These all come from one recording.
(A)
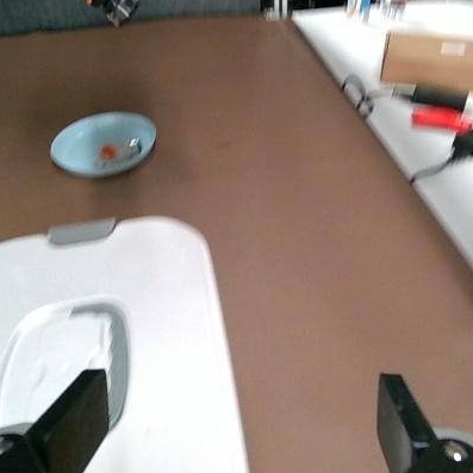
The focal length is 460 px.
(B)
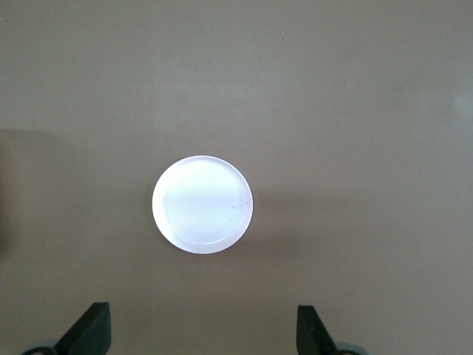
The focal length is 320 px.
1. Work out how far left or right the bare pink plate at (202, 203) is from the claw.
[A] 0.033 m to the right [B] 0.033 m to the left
B
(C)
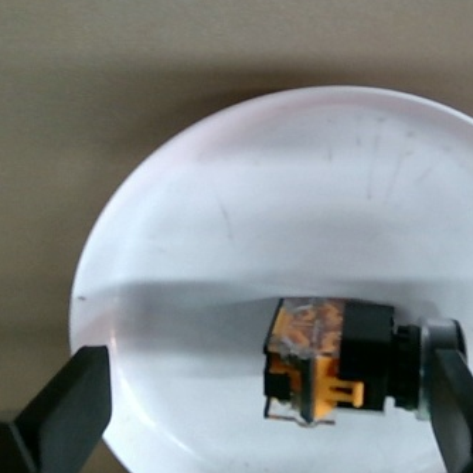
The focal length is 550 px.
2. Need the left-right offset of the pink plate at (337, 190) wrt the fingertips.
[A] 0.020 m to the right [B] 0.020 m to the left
A
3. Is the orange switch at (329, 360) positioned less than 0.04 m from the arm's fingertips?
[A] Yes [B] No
A
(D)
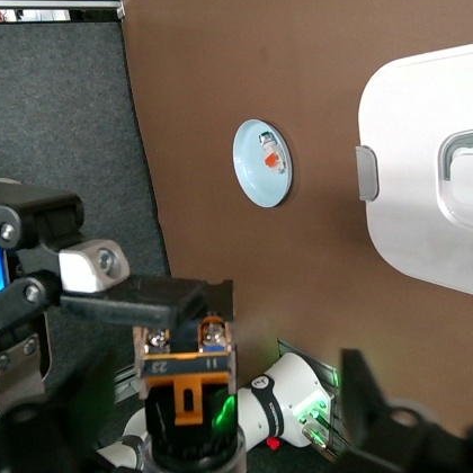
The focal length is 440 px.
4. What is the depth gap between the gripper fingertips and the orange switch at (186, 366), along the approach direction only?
0.019 m
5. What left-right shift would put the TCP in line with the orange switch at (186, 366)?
0.020 m to the left
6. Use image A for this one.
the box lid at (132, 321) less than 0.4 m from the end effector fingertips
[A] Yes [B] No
A
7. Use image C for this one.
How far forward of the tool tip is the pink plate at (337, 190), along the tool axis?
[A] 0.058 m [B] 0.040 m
B
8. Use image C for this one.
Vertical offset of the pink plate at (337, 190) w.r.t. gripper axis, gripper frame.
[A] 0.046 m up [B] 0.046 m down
A
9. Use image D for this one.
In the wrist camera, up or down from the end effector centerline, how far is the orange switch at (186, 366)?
0.011 m down
